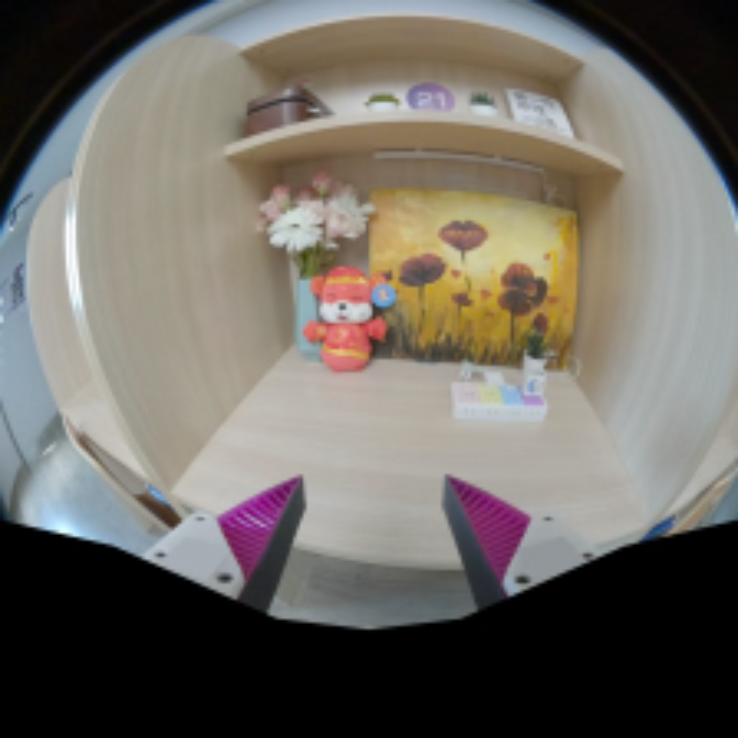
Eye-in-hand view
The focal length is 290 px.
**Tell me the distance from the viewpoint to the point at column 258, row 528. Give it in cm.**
approx. 9.6 cm

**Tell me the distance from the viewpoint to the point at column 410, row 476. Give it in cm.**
approx. 39.2 cm

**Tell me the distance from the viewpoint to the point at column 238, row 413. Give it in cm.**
approx. 53.3 cm

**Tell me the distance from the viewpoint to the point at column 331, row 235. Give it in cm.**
approx. 56.5 cm

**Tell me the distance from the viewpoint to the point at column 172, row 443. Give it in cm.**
approx. 37.1 cm

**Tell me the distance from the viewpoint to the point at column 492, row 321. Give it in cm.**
approx. 60.5 cm

